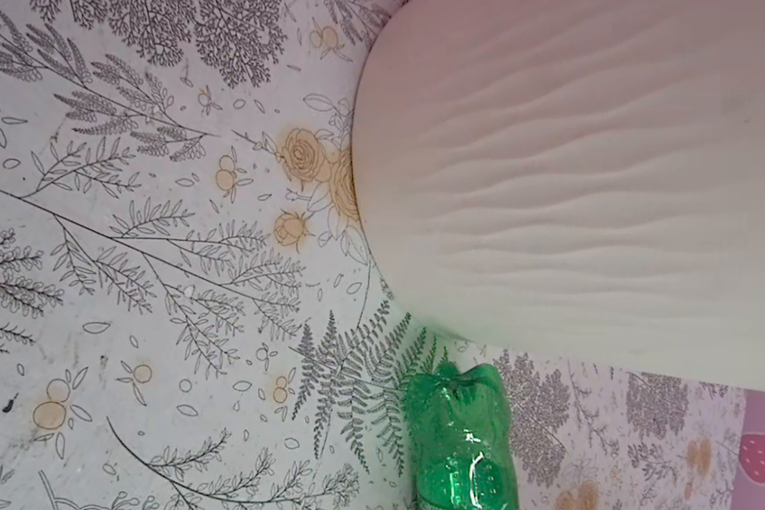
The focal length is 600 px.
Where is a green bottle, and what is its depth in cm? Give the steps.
Pixel: (452, 405)
Edge pixels: (416, 504), (517, 492)
Apparent size = sqrt((517 - 416)^2 + (504 - 492)^2) = 102 px
Real size: about 6.0 cm
Depth = focal length * real size / apparent size = 600 * 6.0 / 102 = 35.3 cm
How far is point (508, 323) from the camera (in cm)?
31.9
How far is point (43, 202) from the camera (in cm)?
24.8
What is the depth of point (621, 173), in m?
0.23
